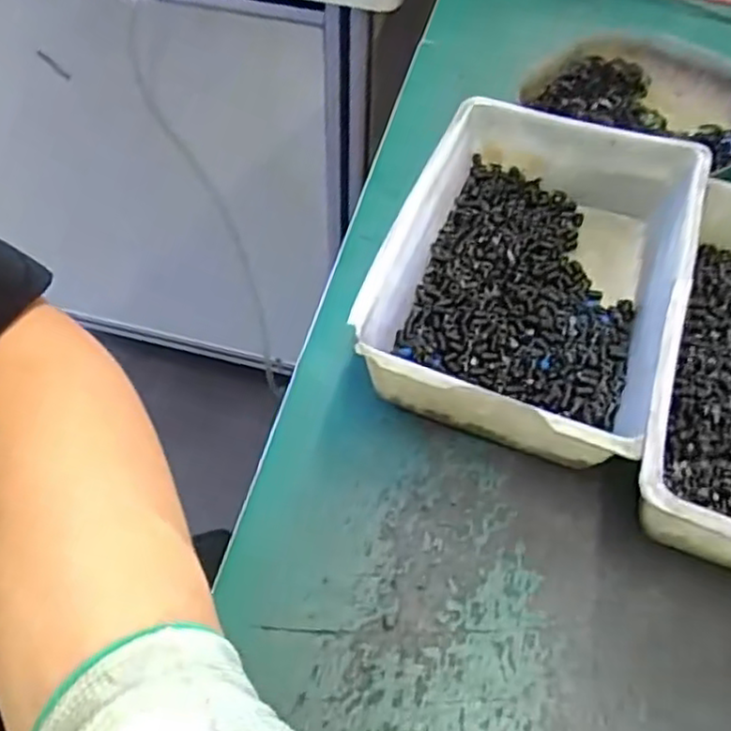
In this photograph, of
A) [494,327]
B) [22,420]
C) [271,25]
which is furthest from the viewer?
[271,25]

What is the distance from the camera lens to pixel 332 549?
12.11 inches

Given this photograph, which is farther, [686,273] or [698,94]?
[698,94]

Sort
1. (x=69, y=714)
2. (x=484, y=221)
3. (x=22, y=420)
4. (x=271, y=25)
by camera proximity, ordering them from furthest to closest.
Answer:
(x=271, y=25)
(x=484, y=221)
(x=22, y=420)
(x=69, y=714)

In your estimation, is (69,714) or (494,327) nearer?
(69,714)

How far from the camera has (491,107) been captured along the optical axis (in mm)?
404

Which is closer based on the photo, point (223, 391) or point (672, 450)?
point (672, 450)

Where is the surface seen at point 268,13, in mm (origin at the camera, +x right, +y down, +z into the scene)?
(-88, -319, 635)

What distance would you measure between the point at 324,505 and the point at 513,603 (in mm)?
93

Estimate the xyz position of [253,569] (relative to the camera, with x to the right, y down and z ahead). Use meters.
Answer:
(-0.048, 0.088, 0.301)

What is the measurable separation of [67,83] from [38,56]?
0.036m

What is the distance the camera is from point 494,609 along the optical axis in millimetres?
292

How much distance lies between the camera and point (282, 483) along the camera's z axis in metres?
0.326

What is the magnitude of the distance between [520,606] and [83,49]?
0.696 meters

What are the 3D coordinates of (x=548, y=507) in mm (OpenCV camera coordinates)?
(83, 65, 319)

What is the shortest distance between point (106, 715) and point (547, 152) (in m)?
0.359

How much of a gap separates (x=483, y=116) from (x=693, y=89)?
16.5cm

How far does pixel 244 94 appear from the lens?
2.306 feet

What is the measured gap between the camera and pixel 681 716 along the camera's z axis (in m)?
0.268

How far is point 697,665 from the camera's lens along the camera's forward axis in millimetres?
277

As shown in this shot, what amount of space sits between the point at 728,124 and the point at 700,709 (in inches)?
13.96

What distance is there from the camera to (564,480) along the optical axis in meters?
0.325

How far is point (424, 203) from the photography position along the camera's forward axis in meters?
0.367
